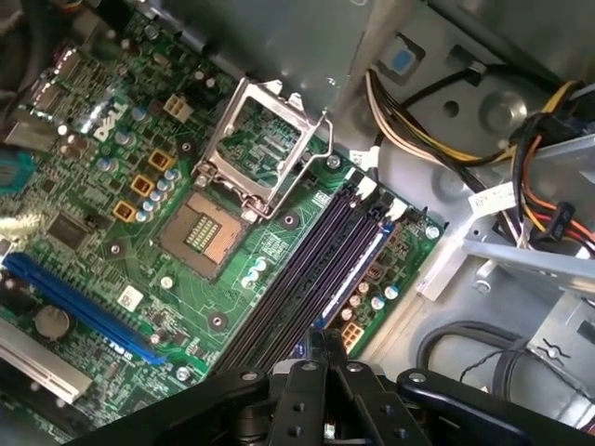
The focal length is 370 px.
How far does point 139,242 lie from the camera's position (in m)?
0.219

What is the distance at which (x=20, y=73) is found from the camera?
16.0 cm

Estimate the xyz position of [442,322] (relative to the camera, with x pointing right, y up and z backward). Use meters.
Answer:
(0.093, -0.061, -0.235)

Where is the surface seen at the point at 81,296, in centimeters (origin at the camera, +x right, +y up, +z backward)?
(-13.0, -4.2, -21.7)

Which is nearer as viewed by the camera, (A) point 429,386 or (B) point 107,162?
(A) point 429,386

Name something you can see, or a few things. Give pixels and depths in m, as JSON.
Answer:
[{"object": "ram", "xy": [365, 259], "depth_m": 0.207}, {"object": "green motherboard", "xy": [232, 279], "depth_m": 0.220}, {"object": "open CPU socket", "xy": [200, 232], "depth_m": 0.218}]

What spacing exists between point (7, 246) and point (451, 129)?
278 mm

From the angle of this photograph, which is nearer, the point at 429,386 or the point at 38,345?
the point at 429,386

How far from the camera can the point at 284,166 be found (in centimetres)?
20.2

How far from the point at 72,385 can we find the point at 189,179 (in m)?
0.136

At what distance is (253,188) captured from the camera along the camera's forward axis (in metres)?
0.209

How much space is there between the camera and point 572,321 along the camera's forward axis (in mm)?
178

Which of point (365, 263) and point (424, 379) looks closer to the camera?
point (424, 379)

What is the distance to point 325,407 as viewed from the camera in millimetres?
91

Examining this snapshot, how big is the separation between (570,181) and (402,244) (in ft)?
0.290

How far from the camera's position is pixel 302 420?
0.271ft

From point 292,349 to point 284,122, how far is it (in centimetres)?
13.4

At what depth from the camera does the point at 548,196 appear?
0.201 m
